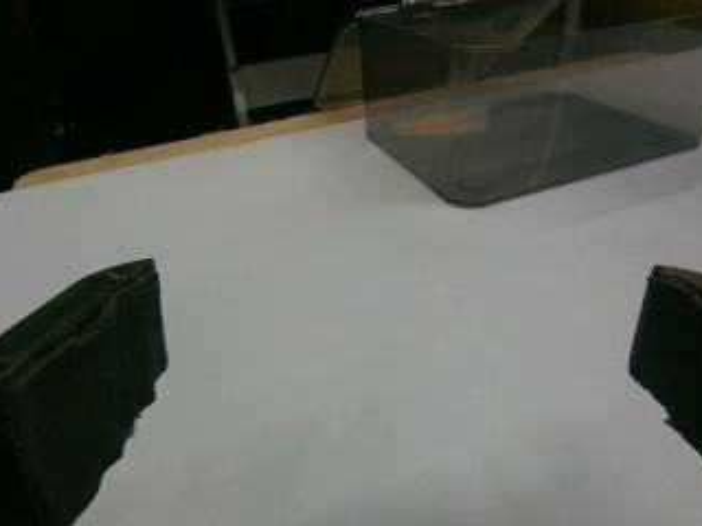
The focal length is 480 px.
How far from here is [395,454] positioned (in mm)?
174

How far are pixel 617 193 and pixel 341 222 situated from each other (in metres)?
0.185

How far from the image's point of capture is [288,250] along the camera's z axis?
0.285 metres

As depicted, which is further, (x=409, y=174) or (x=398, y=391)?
(x=409, y=174)

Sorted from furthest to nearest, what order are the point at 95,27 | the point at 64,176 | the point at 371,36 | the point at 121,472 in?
the point at 95,27 > the point at 64,176 > the point at 371,36 > the point at 121,472

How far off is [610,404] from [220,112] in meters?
1.731

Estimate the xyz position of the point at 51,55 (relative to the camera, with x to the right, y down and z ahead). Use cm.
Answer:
(-96.3, -66.7, 152.5)

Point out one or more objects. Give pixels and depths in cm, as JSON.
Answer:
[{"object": "box", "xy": [549, 121], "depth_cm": 29.1}]

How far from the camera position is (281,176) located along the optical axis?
36.9 cm

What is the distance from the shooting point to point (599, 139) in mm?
315

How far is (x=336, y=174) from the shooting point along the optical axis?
1.197ft

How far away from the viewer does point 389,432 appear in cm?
18.1

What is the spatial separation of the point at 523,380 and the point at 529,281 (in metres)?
0.068

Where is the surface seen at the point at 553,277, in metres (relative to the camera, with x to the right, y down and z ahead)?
(0.106, 0.007, 0.248)

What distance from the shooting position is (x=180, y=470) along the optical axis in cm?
17.5

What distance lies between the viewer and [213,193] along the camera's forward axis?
0.352m

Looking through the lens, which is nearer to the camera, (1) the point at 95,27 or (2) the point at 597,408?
(2) the point at 597,408

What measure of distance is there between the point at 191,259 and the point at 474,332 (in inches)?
6.65
